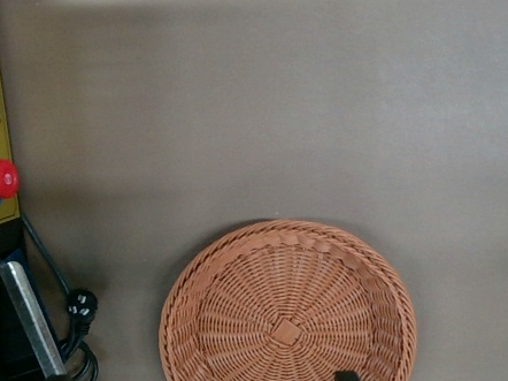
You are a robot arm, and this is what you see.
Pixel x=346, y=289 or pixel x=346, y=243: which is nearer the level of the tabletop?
pixel x=346, y=289

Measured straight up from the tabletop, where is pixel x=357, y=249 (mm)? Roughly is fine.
56 mm

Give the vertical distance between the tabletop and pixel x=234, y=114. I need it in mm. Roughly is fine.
0 mm

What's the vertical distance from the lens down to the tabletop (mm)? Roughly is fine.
524 mm

